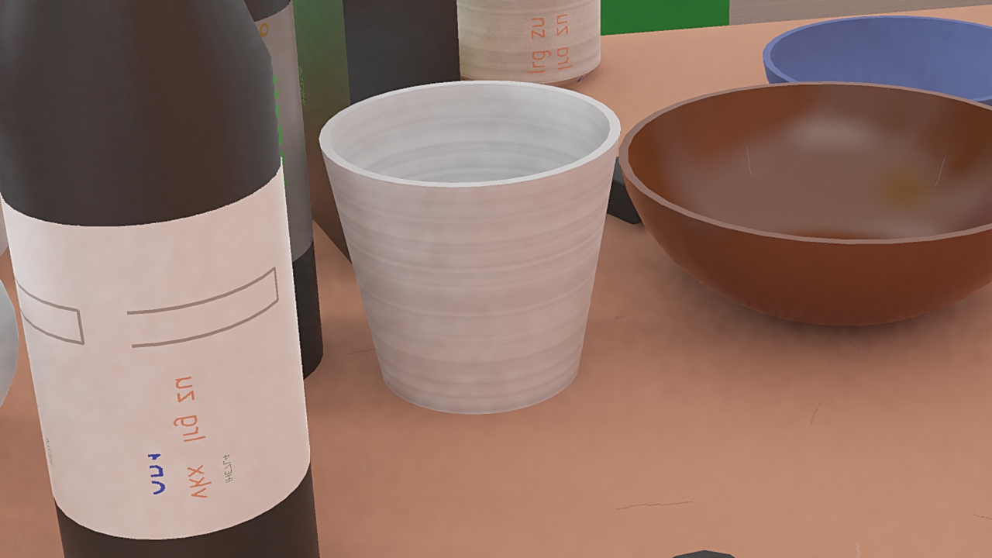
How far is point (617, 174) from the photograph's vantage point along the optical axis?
2.025 feet

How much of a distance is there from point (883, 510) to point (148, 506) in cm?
19.3

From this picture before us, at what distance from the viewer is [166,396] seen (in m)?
0.354

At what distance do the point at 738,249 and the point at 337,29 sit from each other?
152mm

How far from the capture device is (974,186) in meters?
0.575

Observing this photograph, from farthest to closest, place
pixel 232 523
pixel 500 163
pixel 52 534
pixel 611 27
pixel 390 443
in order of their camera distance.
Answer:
pixel 611 27 > pixel 500 163 > pixel 390 443 > pixel 52 534 > pixel 232 523

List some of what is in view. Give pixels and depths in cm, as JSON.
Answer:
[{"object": "bowl", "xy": [821, 190], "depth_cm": 60.2}]

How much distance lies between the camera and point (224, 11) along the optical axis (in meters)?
0.339

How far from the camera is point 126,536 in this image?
37.0 centimetres

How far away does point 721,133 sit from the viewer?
1.968 feet

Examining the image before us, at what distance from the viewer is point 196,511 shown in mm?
367

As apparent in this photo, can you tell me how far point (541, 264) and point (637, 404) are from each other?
0.057 metres

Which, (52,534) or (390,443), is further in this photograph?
(390,443)

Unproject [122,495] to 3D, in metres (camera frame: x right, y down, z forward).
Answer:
(-0.081, 0.047, 0.365)

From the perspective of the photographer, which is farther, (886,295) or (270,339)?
(886,295)

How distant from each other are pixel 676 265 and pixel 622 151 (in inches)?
2.03

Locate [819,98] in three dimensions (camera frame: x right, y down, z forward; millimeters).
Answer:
(117, -65, 605)

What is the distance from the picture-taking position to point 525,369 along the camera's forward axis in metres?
0.487
